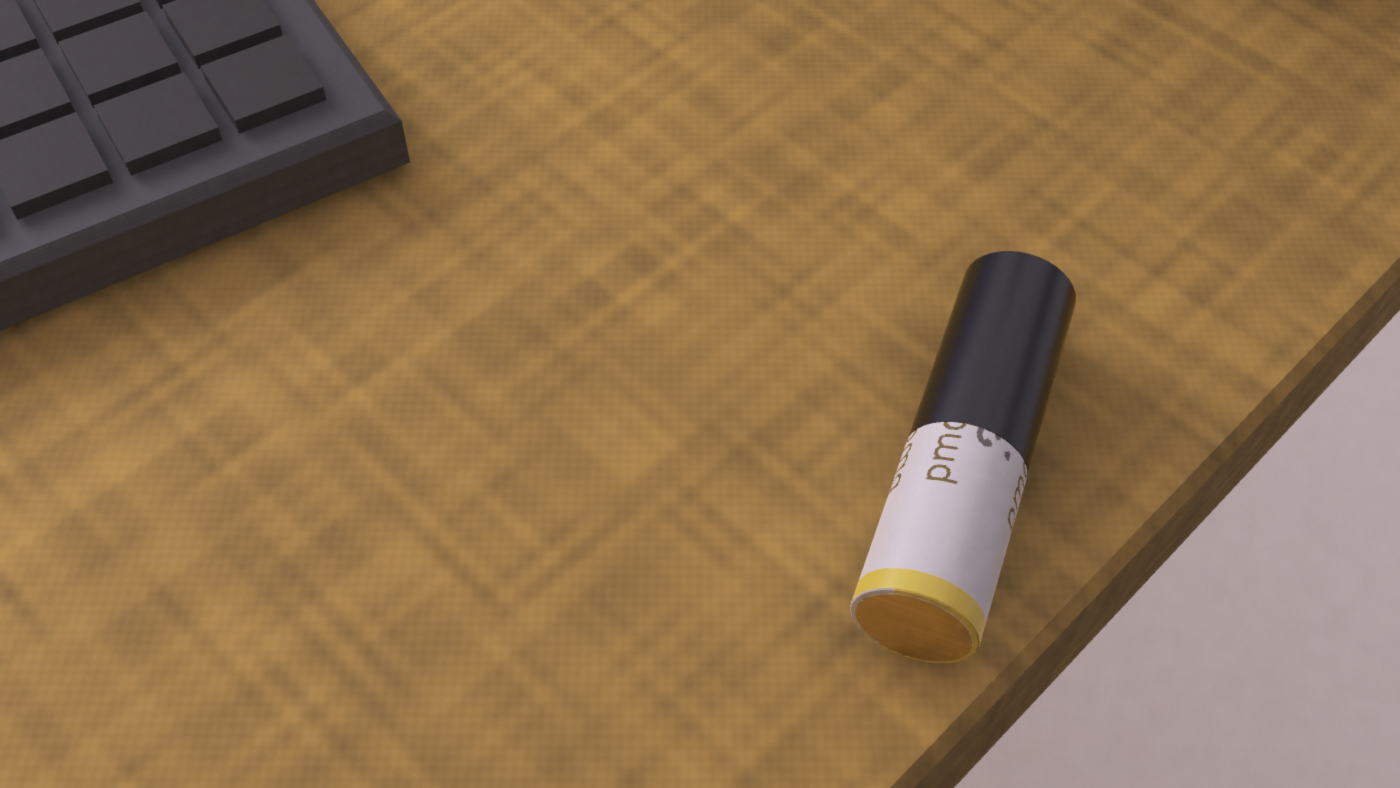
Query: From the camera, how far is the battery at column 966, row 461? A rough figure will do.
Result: 210 mm or so.
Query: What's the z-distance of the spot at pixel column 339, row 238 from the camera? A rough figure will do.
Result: Approximately 259 mm.
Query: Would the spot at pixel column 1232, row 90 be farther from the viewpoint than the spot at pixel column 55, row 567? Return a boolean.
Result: true
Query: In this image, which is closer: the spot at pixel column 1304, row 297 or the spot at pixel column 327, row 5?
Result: The spot at pixel column 1304, row 297 is closer.
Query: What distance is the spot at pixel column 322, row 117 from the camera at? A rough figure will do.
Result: It's 256 mm away.
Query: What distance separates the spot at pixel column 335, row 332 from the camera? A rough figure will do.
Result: The spot at pixel column 335, row 332 sits about 246 mm away.
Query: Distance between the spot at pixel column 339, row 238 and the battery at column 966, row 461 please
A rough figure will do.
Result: That's roughly 117 mm.
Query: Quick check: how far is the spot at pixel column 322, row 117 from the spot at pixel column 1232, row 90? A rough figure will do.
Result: approx 168 mm
